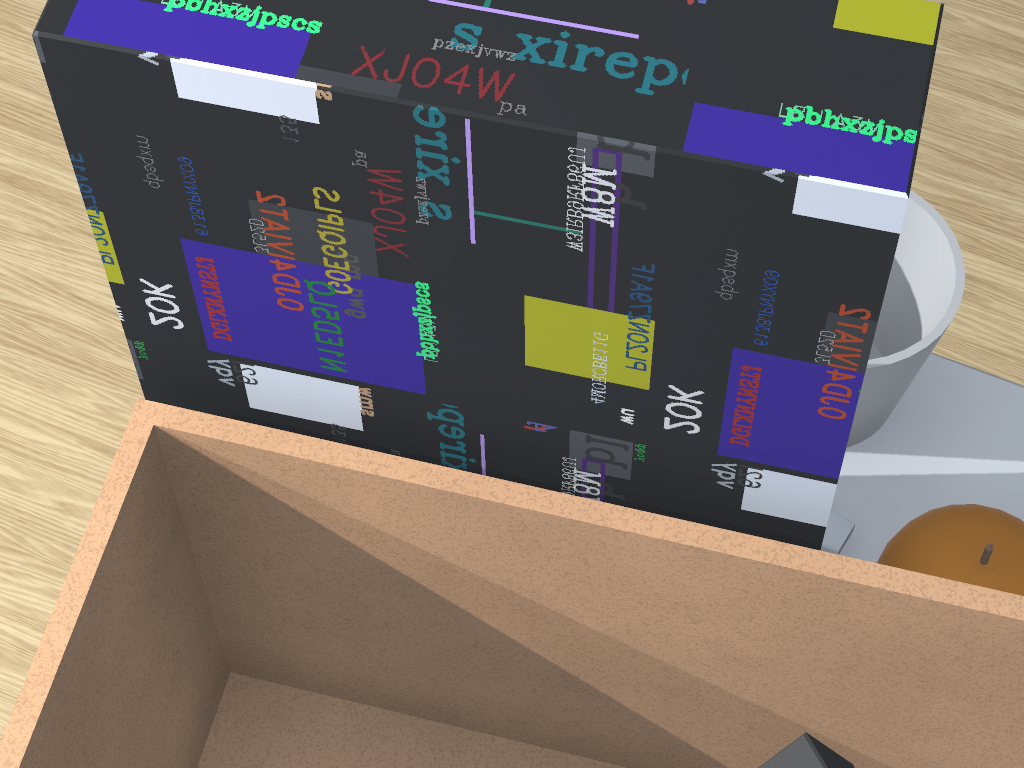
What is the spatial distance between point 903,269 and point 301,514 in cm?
25.4

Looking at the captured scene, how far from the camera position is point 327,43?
1.534 feet

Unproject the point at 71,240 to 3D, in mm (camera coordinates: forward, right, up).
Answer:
(1784, -362, 118)

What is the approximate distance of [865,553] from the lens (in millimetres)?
745

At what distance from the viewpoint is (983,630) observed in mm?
557

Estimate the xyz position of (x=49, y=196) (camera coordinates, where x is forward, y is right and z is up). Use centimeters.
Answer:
(180.7, -38.5, 15.6)

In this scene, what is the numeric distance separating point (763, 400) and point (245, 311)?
13.3 centimetres

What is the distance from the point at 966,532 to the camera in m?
0.685

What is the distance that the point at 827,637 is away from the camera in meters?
0.583

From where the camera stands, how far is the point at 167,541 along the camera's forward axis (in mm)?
615

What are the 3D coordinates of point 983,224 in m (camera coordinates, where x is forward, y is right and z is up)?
(1.782, 0.387, 0.131)

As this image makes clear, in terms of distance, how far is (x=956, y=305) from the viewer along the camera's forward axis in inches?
27.80

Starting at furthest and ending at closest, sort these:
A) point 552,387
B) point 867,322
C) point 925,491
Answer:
point 925,491
point 552,387
point 867,322

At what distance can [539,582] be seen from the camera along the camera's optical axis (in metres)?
0.600

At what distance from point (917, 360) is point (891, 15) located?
0.831ft

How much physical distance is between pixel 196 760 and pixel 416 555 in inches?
5.62

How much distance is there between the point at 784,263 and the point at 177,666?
26.4 cm

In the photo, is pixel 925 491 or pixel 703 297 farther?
pixel 925 491

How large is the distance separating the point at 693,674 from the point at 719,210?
7.96 inches

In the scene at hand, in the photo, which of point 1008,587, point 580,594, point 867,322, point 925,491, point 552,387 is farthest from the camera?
point 925,491

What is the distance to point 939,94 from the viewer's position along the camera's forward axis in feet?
6.072

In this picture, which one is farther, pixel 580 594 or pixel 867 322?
pixel 580 594
